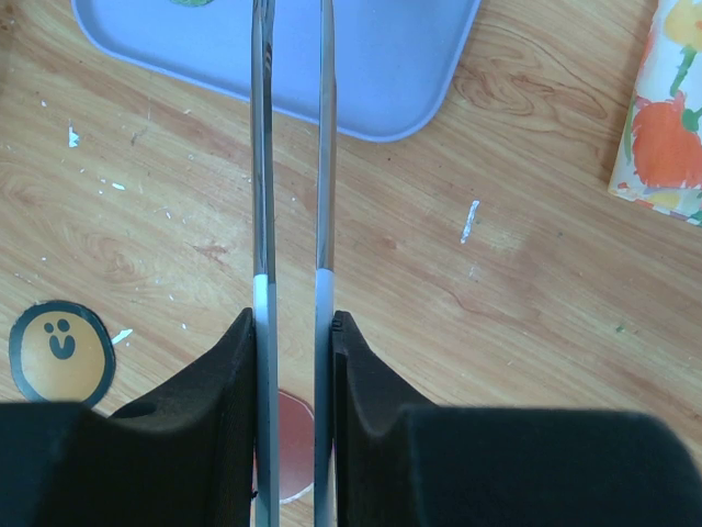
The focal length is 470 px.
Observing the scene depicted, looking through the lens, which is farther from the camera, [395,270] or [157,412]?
[395,270]

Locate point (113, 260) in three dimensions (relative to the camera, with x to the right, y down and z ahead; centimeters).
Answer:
(-15.9, -0.2, 30.5)

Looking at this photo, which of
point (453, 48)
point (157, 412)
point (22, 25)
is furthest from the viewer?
point (22, 25)

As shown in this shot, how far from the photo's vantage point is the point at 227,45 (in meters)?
0.266

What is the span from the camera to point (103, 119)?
0.932 feet

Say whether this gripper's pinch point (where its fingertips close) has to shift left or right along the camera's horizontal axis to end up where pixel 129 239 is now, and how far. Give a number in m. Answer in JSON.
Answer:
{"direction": "left", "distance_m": 0.129}

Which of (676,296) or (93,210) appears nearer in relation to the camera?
(676,296)

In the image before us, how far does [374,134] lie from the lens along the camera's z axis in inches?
10.56

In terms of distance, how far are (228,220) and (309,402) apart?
0.131m

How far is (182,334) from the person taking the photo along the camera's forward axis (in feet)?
1.021

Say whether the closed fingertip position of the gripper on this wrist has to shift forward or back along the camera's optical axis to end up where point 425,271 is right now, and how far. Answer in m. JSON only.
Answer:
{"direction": "forward", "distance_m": 0.138}

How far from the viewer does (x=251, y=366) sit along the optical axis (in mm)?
113

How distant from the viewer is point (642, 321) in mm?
282

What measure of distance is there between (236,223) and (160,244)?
0.177 feet

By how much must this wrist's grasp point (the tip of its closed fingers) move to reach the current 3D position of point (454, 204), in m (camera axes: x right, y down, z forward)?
(0.075, -0.052, 0.128)

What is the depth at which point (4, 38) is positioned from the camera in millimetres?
279

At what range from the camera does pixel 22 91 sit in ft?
0.935

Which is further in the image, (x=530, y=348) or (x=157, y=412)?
(x=530, y=348)

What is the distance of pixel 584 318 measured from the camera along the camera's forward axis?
28.4 cm

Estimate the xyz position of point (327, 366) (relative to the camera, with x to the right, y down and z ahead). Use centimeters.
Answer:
(-0.6, 2.7, 12.2)

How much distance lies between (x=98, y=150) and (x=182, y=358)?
14.7 cm

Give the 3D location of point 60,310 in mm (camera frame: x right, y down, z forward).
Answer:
(-203, 33, 315)

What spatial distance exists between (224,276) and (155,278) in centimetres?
4.8

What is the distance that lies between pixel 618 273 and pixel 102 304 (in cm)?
32.4

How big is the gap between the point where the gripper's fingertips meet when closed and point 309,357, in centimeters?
16.4

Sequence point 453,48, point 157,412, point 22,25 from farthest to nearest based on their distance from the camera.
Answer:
point 22,25
point 453,48
point 157,412

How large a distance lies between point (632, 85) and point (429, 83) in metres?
0.105
